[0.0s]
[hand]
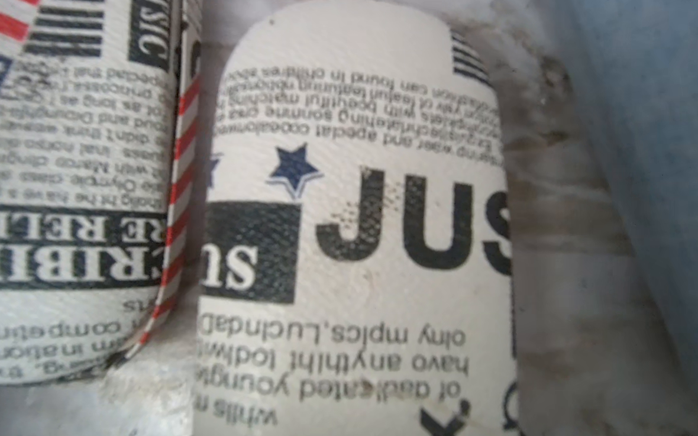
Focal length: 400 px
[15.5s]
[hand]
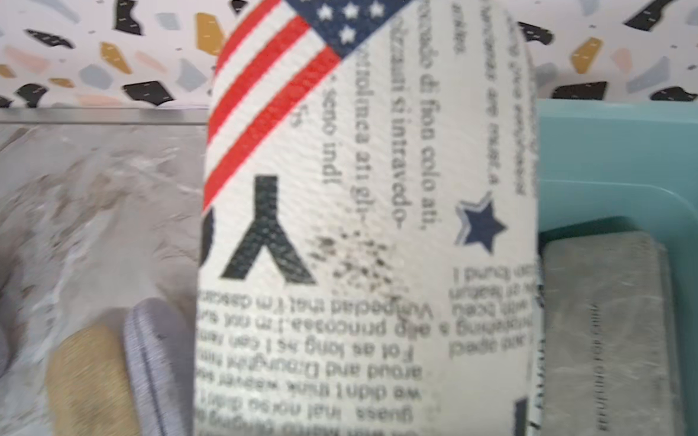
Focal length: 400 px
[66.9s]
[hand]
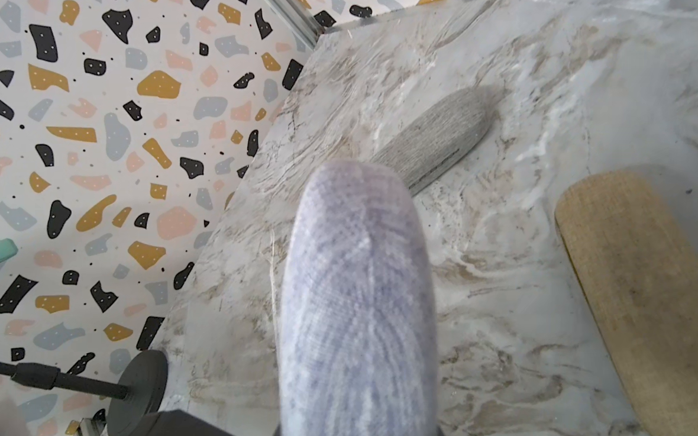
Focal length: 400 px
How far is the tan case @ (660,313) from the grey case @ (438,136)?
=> approx. 8.5 inches
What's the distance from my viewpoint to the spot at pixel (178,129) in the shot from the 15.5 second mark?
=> approx. 17.9 inches
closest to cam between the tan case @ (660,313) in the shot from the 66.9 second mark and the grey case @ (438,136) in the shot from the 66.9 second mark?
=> the tan case
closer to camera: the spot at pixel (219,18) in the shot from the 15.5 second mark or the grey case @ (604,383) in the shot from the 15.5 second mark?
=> the grey case @ (604,383) in the shot from the 15.5 second mark
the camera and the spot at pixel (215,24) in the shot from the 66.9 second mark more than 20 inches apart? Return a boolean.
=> true
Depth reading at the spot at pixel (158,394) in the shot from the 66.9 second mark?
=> approx. 20.7 inches
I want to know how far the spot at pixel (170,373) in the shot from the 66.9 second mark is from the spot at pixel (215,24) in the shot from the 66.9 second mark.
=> approx. 20.0 inches
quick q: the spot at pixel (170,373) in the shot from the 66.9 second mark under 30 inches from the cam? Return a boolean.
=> true
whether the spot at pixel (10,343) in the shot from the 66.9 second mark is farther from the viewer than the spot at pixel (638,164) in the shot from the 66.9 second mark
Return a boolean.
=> true
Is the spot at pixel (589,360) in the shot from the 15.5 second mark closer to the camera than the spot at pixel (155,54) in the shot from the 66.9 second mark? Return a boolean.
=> true
